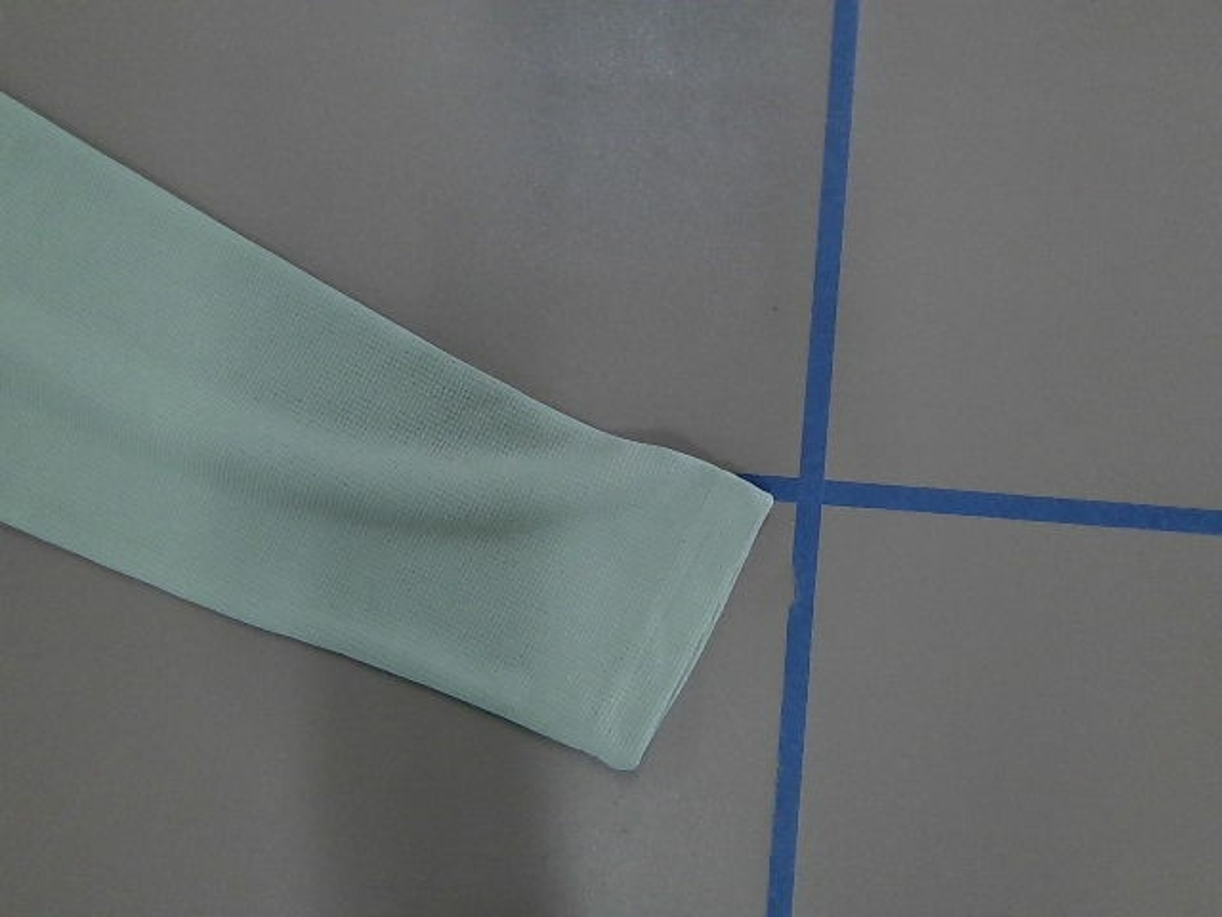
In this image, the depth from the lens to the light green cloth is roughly 35.0 centimeters.
